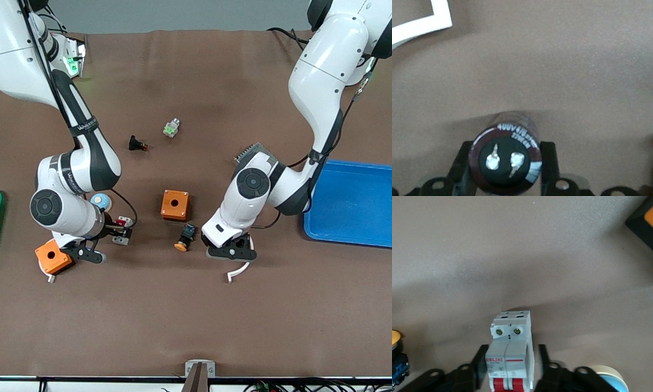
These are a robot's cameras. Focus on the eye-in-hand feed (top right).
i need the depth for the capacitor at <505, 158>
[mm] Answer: 126
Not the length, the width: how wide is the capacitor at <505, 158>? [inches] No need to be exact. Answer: 1
